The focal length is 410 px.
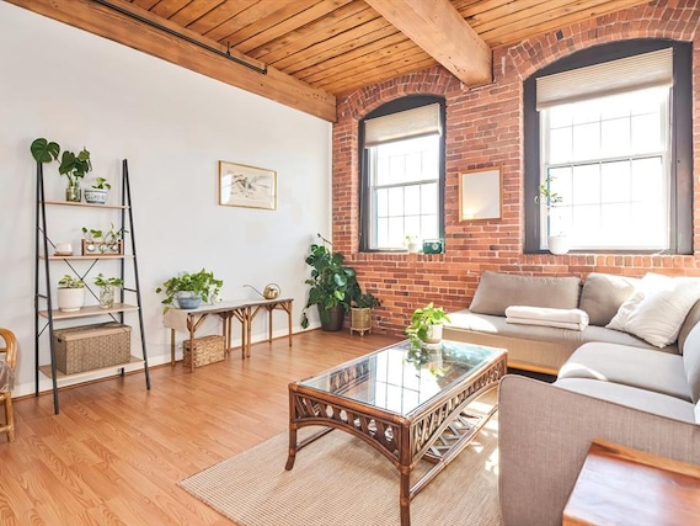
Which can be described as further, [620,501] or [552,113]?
[552,113]

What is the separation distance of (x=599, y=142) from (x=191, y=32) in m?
3.95

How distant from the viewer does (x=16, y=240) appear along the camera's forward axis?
115 inches

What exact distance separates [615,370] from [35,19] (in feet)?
14.5

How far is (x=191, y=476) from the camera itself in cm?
192

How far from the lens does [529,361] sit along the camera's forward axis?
314cm

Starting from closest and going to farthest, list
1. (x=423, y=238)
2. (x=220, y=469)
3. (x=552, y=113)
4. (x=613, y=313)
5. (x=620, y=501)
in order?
(x=620, y=501) → (x=220, y=469) → (x=613, y=313) → (x=552, y=113) → (x=423, y=238)

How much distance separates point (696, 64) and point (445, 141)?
213 cm

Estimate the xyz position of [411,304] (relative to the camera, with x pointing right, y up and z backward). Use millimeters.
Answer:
(721, -490, -4836)

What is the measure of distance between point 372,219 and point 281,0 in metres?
2.70

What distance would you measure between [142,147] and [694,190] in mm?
4572

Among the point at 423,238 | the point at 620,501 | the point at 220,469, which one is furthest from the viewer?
the point at 423,238

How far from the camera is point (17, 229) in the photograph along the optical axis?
2.92 meters

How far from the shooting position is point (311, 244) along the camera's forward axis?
5308mm

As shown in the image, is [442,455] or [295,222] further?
[295,222]

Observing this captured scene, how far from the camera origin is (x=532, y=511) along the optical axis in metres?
1.31

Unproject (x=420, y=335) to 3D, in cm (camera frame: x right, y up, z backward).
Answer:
(45, -46, -262)

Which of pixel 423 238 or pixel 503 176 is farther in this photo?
pixel 423 238

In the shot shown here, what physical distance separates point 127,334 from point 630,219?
4350 millimetres

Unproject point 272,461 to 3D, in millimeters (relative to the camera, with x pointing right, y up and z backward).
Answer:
(-388, -992, -2059)

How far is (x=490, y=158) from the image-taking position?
426 centimetres

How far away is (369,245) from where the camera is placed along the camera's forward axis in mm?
5401

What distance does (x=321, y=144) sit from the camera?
214 inches
